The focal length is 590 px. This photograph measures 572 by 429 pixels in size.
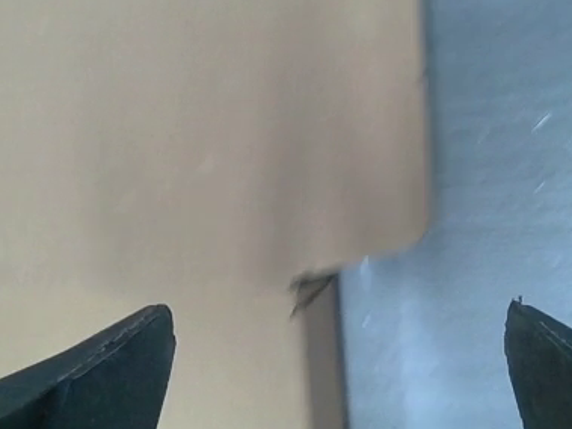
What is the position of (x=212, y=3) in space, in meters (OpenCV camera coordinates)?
(-0.034, -0.099, 0.287)

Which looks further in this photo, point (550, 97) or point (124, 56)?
point (124, 56)

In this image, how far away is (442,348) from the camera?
0.274 m

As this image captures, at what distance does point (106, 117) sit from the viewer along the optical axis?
1.008 ft

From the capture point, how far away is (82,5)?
0.304m

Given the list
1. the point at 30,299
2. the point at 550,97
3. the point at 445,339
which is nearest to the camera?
the point at 550,97

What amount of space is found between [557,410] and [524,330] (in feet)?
0.079

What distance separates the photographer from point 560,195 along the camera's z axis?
25.4cm

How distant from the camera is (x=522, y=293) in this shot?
262mm

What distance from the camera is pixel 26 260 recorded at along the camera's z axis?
0.328 m

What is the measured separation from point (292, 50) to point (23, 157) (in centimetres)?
15.2

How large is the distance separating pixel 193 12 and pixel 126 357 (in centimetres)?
21.0

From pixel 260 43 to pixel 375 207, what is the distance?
9.4 centimetres

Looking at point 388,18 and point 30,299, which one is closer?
point 388,18

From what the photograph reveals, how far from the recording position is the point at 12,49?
1.039ft

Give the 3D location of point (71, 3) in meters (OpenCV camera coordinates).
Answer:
(-0.104, -0.103, 0.306)

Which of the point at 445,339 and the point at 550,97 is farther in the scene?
the point at 445,339

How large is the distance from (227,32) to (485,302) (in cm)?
17.5

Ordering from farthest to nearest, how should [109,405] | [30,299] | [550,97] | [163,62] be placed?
1. [30,299]
2. [163,62]
3. [550,97]
4. [109,405]

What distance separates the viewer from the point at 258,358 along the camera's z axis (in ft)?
0.980

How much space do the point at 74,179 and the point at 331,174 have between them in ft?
0.439

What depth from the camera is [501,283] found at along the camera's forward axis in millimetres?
264

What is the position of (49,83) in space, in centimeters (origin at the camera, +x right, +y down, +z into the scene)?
(-11.8, -6.5, 31.3)
